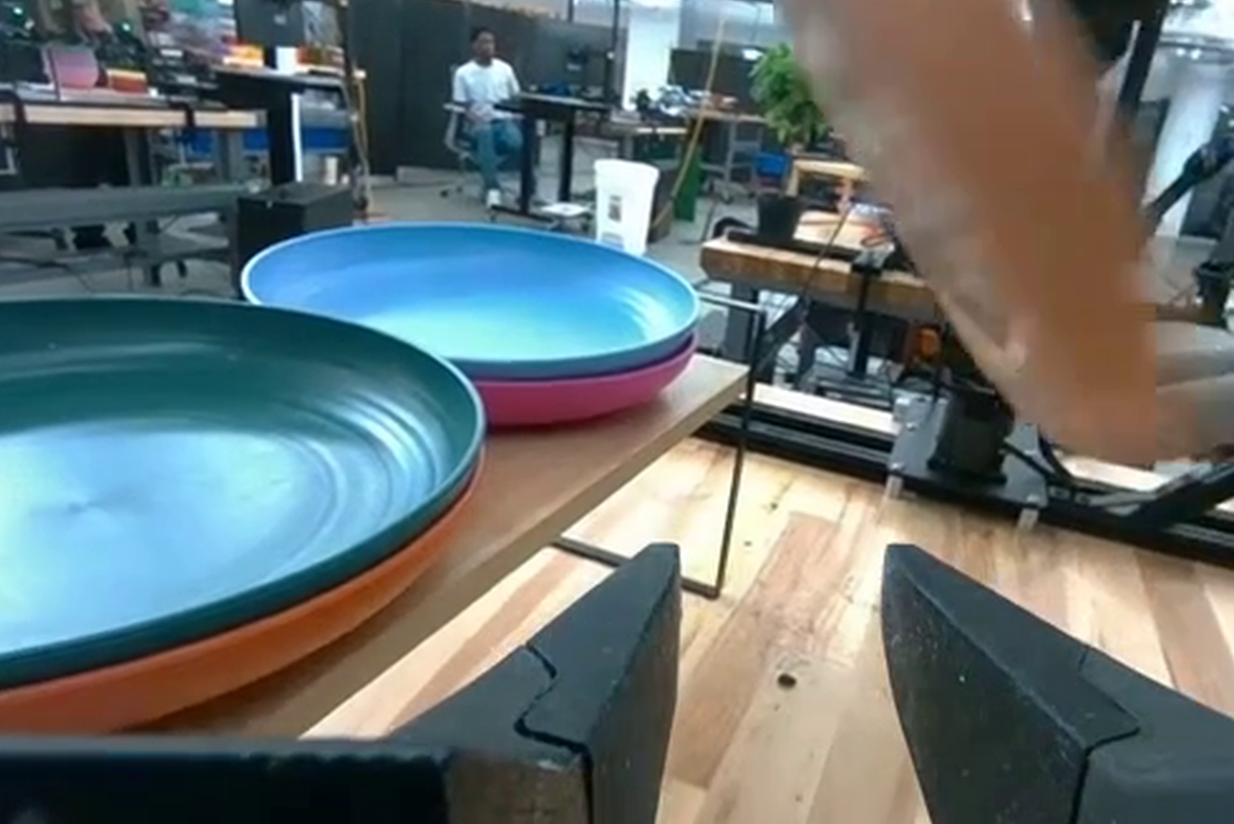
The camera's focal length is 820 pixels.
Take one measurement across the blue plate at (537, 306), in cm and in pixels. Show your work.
True size ≈ 18.8 cm
Opposite edges: (242, 281), (696, 319)
Size in the image = √((696 − 242)² + (319 − 281)²) = 456 px
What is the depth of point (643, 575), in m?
0.093
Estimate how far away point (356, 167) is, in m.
3.837
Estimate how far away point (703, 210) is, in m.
4.925
